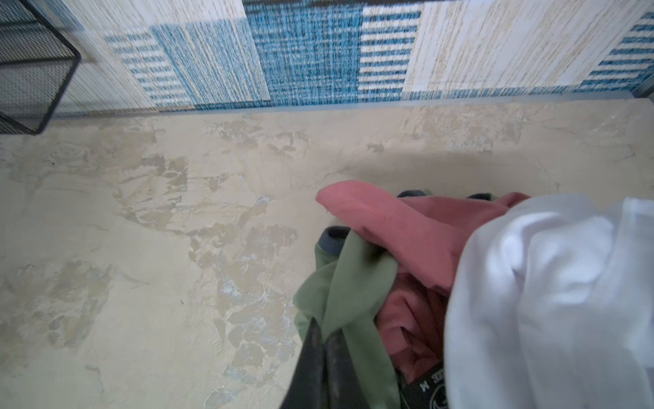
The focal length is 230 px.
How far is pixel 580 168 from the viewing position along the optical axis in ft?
0.91

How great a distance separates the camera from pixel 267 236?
0.27m

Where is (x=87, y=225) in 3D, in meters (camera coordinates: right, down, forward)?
(-0.301, 0.029, 0.293)

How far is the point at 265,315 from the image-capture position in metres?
0.23

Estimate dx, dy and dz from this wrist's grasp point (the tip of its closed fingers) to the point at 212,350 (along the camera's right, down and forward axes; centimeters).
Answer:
(-10.7, 8.5, 13.0)

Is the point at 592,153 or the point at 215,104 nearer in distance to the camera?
the point at 592,153

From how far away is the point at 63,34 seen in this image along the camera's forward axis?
0.30 meters

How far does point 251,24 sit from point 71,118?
0.35 metres

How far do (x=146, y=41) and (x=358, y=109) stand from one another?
298 millimetres

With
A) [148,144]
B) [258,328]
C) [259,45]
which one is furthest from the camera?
[148,144]

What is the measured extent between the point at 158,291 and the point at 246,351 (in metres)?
0.12

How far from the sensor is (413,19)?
10.99 inches

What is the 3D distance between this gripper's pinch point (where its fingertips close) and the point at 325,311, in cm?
0.8

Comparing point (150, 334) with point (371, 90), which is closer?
point (150, 334)

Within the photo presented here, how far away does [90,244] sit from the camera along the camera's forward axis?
0.924 feet

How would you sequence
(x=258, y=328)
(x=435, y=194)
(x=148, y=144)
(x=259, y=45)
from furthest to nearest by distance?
(x=148, y=144) > (x=259, y=45) > (x=435, y=194) > (x=258, y=328)

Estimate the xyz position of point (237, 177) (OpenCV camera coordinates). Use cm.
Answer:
(-11.4, -3.0, 30.7)

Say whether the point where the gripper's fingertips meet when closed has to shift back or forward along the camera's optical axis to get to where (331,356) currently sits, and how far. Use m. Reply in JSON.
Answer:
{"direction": "back", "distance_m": 0.023}

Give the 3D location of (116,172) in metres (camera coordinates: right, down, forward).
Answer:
(-0.294, -0.038, 0.326)

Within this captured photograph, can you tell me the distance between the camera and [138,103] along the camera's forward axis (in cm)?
38.7

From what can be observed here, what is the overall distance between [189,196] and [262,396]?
22.8cm

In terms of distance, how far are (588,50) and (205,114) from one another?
1.774 ft

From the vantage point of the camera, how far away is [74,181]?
1.068 feet

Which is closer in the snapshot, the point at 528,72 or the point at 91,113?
the point at 528,72

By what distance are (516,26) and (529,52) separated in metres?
0.05

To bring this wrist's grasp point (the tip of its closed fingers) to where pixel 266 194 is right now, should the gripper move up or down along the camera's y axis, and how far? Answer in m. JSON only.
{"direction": "up", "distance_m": 0.059}

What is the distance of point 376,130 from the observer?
0.32 m
